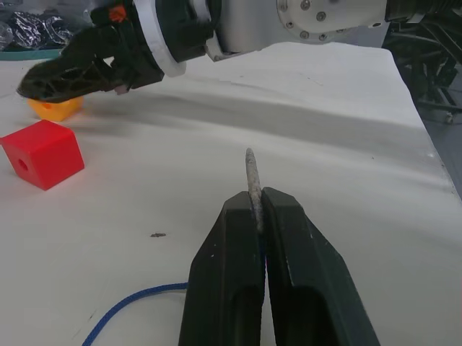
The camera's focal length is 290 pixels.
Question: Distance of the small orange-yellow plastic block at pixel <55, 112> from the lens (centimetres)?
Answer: Approximately 23.1 centimetres.

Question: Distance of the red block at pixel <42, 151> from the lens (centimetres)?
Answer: Approximately 16.2 centimetres.

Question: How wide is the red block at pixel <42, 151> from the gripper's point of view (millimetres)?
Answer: I'd say 43 millimetres.

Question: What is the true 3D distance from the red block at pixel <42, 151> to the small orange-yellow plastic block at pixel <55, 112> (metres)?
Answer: It's about 0.086 metres.

